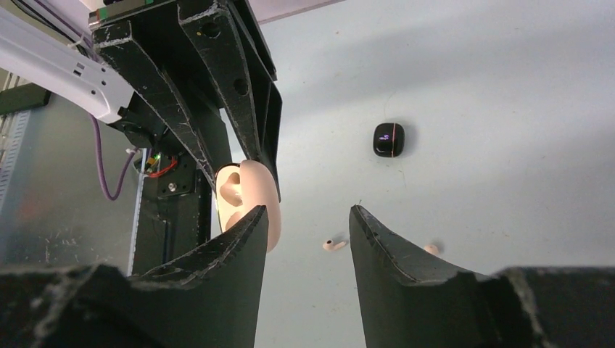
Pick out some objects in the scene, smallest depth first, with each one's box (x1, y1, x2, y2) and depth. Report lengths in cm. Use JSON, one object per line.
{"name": "small beige plastic piece", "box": [215, 160, 281, 252], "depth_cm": 17.3}
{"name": "small beige plastic piece", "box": [323, 239, 347, 252], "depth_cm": 43.6}

